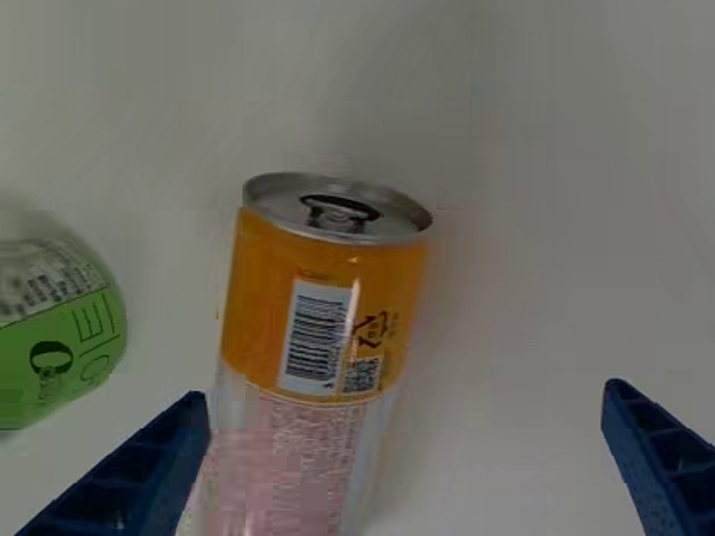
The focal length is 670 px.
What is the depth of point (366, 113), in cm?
20.1
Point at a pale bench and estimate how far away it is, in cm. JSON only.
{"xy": [565, 7], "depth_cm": 17.6}
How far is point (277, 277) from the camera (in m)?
0.16
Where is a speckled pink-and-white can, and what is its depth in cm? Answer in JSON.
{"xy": [308, 415], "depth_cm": 16.9}
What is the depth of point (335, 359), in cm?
16.5
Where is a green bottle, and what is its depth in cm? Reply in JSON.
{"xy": [48, 333], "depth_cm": 21.7}
